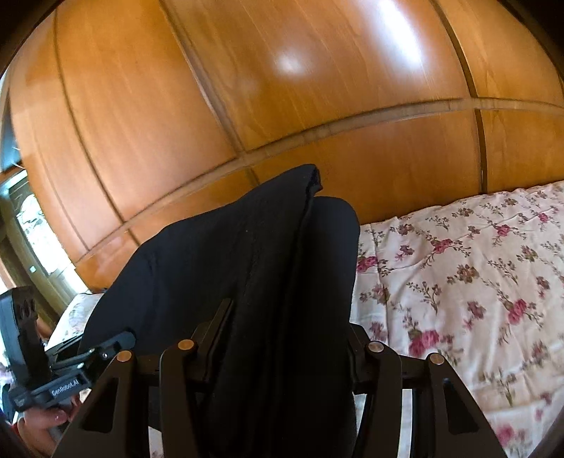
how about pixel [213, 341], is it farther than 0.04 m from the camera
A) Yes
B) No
A
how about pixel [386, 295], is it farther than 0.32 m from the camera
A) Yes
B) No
B
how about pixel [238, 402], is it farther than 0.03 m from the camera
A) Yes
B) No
A
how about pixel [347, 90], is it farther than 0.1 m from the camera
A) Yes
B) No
A
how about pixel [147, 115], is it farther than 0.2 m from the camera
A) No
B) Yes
B
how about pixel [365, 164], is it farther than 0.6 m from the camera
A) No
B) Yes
A
